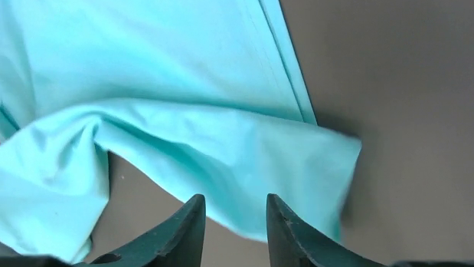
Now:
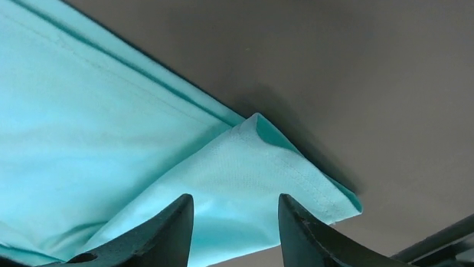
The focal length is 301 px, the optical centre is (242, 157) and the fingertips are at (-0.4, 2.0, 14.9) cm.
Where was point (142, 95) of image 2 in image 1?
[260, 54]
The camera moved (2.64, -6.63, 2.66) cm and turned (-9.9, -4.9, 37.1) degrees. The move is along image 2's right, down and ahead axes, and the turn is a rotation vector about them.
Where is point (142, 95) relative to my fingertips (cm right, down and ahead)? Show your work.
Match in image 1: (260, 54)
Lens distortion: small
With the camera's turn undone = (260, 54) rotated by (9.9, 4.9, -37.1) degrees = (198, -2)
Disparity in y = -2 - 95 = -97 px
Pixels from centre = -2 - 157 = -159 px
Depth = (focal length × move down - pixels from centre × move ahead) / disparity = (301 × (-6.63) - (-159) × 2.66) / (-97) = (-1995.63 - (-422.94)) / (-97) = -1572.69 / (-97) = 16.2 cm
Right of the camera = (x - centre x) × depth / focal length = (142 - 242) × 16.2 / 301 = -5.4 cm
Down from the camera = (y - centre y) × depth / focal length = (95 - 157) × 16.2 / 301 = -3.3 cm
Offset = (right, down, depth) - fingertips = (-5.4, -3.3, 16.2) - (-0.4, 2.0, 14.9) = (-5.0, -5.3, 1.3) cm
Would the fingertips close on that exact spot? no
